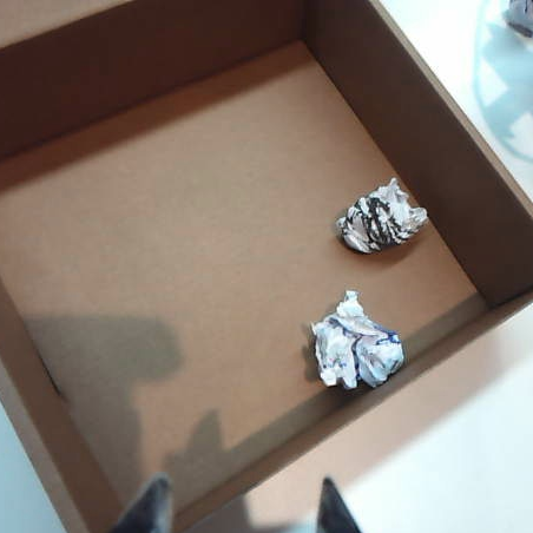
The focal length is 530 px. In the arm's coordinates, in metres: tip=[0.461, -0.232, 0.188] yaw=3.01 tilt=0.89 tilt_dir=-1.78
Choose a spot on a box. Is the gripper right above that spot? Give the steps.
Box: pixel (137, 170)
Spot straight below the gripper: (238, 497)
Gap right in the image ≈ -0.059 m
Gap up in the image ≈ 0.150 m
Image right, in the arm's axes = (cos(yaw), sin(yaw)) = (cos(3.01), sin(3.01)) = (-0.991, 0.131)
Image up, in the arm's axes = (-sin(yaw), cos(yaw)) = (-0.131, -0.991)
Move = gap right × image right + gap up × image up = -0.059 × (-0.991, 0.131) + 0.150 × (-0.131, -0.991) = (0.039, -0.156) m
New position = tip + move = (0.461, -0.232) + (0.039, -0.156) = (0.500, -0.388) m
Distance to move = √(0.039² + (-0.156)²) = 0.161 m
Lined up (within 0.02 m)? 0.161 ≥ 0.02, so no
